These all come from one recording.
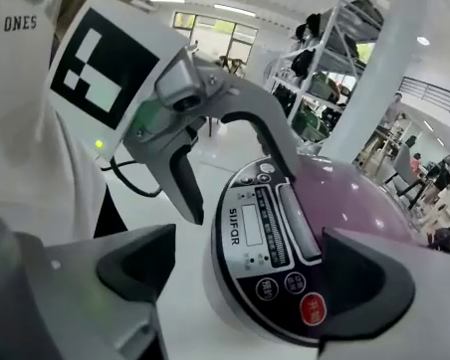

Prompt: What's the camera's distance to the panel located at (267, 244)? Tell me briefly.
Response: 13 cm.

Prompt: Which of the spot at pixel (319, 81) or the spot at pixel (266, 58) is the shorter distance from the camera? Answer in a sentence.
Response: That's the spot at pixel (319, 81).

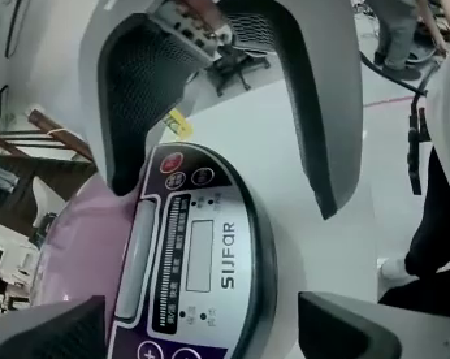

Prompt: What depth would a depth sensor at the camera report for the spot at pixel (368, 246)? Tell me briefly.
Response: Looks like 22 cm.

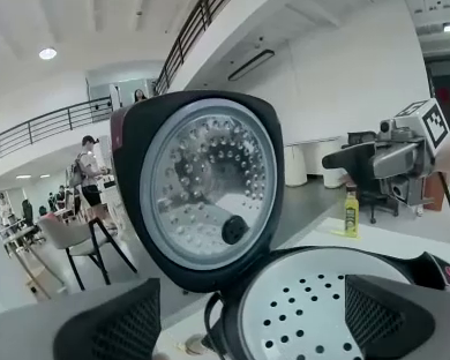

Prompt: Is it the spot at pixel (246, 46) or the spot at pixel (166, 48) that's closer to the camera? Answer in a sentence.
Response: Pretty sure it's the spot at pixel (246, 46).

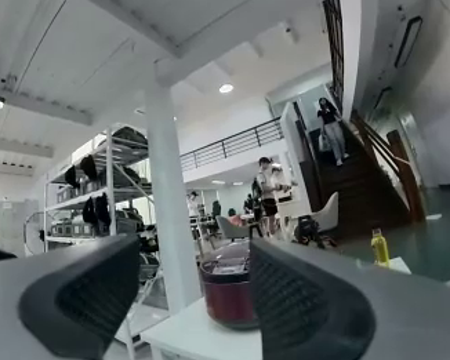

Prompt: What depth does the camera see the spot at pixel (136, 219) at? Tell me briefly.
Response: Estimated at 185 cm.

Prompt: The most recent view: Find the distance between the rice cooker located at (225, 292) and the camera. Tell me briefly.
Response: 55 cm, roughly.

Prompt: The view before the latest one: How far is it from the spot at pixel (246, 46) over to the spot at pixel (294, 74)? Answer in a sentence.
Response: I get 97 cm.

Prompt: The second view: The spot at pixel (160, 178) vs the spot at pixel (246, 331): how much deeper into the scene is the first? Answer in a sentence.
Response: It's 7 cm deeper.

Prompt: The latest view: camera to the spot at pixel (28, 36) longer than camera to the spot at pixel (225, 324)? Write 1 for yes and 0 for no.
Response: 1

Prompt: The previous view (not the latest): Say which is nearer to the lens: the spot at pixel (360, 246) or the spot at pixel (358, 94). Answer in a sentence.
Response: That's the spot at pixel (360, 246).

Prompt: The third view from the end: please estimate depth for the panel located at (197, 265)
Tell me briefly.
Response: 9 cm, roughly.

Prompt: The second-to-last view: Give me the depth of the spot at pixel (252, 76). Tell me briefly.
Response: 350 cm from the camera.

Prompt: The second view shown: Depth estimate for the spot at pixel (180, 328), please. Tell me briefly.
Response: 8 cm or so.

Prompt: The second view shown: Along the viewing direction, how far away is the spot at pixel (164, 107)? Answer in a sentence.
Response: The depth is 14 cm.

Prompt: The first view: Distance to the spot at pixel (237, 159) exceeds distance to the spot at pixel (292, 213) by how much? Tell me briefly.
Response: Looks like 196 cm.

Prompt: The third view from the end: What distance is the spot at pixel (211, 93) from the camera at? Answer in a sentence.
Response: The spot at pixel (211, 93) sits about 220 cm away.

